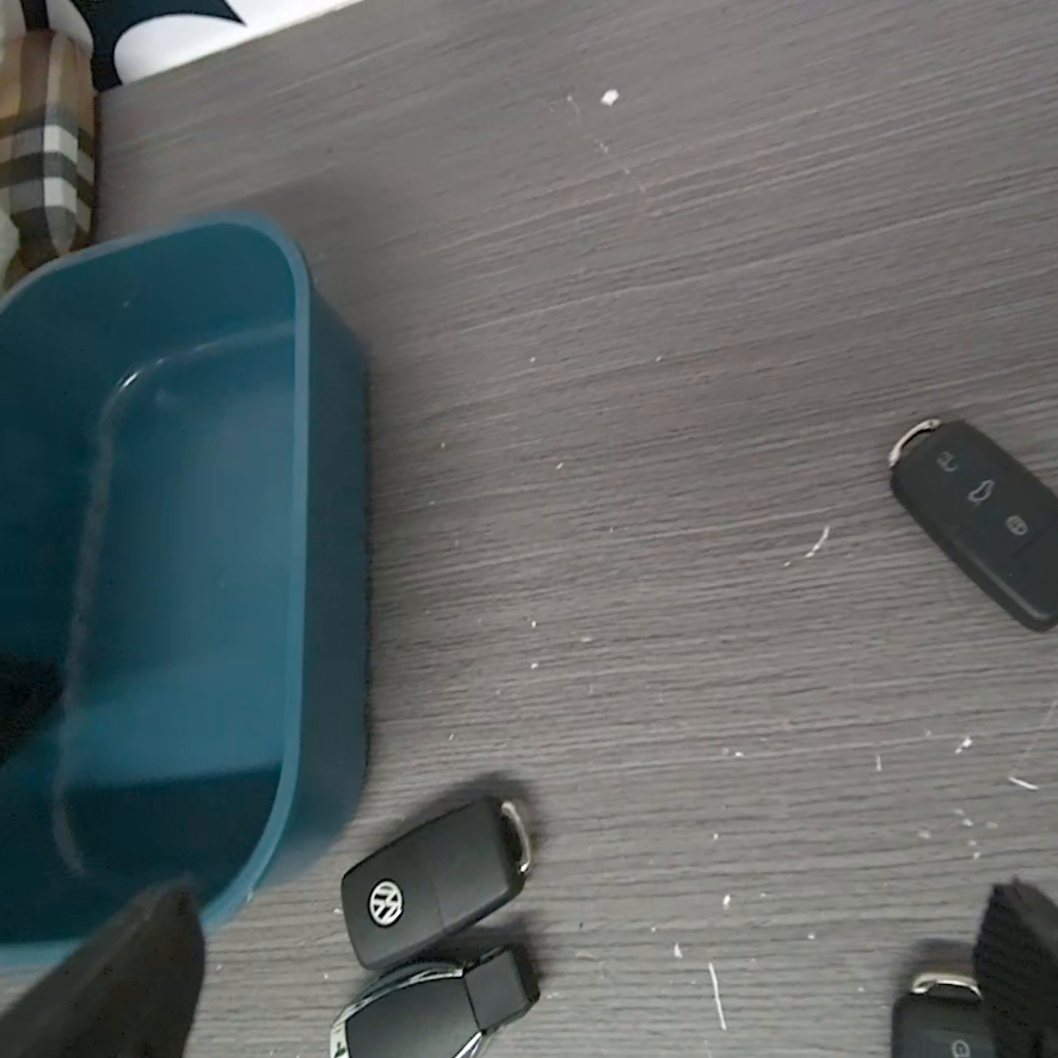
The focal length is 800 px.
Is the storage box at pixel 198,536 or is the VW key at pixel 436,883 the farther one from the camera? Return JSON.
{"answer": "storage box"}
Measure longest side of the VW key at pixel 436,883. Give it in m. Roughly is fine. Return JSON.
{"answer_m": 0.07}
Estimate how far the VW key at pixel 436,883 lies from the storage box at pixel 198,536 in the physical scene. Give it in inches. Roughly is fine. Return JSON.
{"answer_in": 7}
